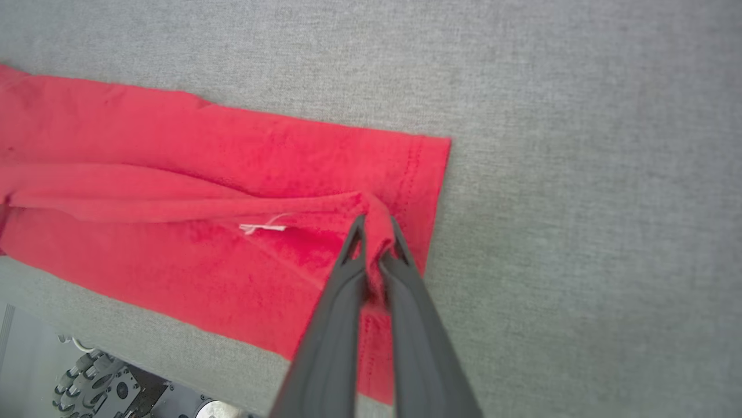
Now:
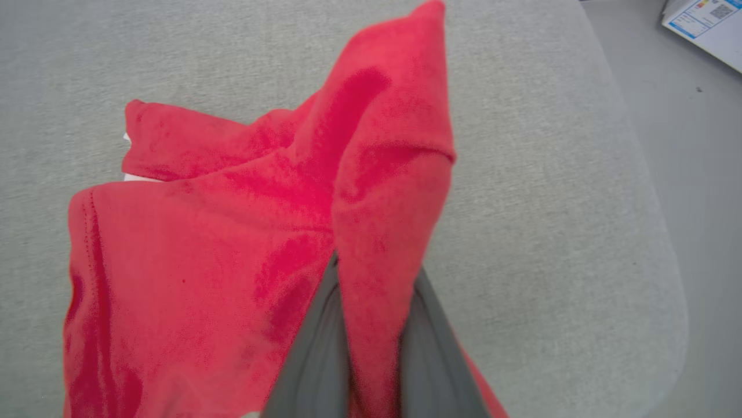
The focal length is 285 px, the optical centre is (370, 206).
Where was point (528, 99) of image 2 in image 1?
out of view
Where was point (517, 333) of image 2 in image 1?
out of view
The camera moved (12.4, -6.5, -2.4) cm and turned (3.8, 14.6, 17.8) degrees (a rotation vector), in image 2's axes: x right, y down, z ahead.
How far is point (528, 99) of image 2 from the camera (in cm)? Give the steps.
Match in image 1: out of view, so can't triangulate
Depth ≈ 19.1 cm
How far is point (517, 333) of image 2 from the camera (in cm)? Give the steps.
Match in image 1: out of view, so can't triangulate
Depth ≈ 17.1 cm
